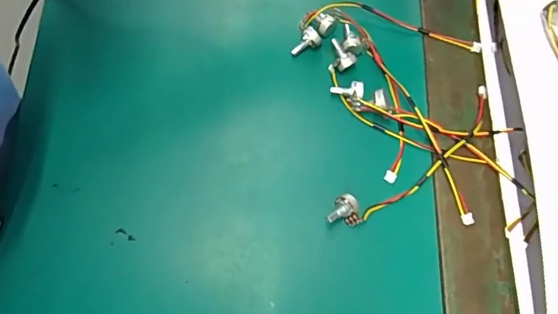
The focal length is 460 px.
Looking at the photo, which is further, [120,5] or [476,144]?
[120,5]

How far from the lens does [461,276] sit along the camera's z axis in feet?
1.02

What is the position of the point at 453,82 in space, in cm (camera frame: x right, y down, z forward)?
(13.9, -5.9, 36.0)

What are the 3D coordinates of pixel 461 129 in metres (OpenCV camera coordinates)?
(0.138, -0.021, 0.340)

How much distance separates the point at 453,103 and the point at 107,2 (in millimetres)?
288

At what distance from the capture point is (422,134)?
341 millimetres

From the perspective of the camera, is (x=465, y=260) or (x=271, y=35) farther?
(x=271, y=35)

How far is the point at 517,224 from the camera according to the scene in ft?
1.11

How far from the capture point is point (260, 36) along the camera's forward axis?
1.263 ft

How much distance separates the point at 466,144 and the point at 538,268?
10.3 cm

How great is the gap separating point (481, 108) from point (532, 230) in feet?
0.32

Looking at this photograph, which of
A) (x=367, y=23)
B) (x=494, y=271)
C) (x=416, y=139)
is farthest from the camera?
(x=367, y=23)

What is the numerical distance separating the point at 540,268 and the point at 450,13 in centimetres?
21.7

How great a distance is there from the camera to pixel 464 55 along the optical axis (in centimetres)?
37.0

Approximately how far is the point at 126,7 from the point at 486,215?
322 mm

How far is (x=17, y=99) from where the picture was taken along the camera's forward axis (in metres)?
0.35

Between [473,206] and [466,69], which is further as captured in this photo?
[466,69]

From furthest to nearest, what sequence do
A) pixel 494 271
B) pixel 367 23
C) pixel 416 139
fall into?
pixel 367 23
pixel 416 139
pixel 494 271

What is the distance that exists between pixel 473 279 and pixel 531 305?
0.05 m

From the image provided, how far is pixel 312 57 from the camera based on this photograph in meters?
0.37

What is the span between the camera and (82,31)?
383 mm

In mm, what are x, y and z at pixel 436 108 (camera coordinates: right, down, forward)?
(122, -37, 351)

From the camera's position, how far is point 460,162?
33.6 centimetres
